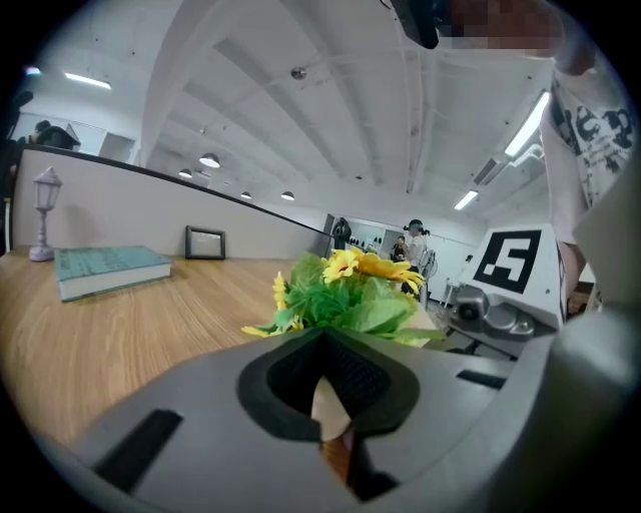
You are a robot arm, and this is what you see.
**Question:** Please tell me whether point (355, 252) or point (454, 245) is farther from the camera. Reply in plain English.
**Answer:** Checking point (355, 252) against point (454, 245), the farther from the camera turns out to be point (454, 245).

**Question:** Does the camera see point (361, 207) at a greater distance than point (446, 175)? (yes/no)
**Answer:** Yes.

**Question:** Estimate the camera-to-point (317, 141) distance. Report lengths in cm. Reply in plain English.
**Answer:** The depth of point (317, 141) is 357 cm.

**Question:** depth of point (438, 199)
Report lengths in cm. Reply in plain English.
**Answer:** Looking through the camera, point (438, 199) is about 423 cm away.

